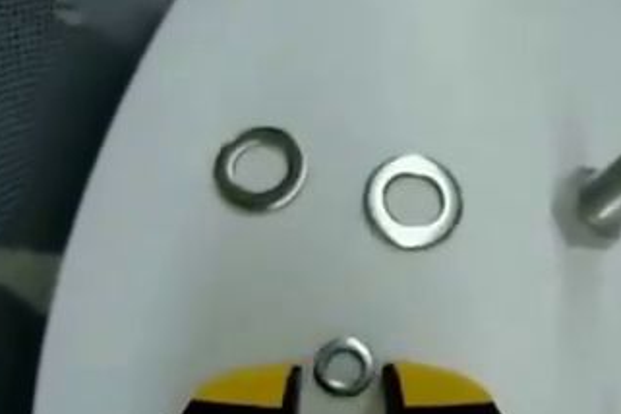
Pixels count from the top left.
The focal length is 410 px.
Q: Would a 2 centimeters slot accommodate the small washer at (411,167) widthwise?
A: no
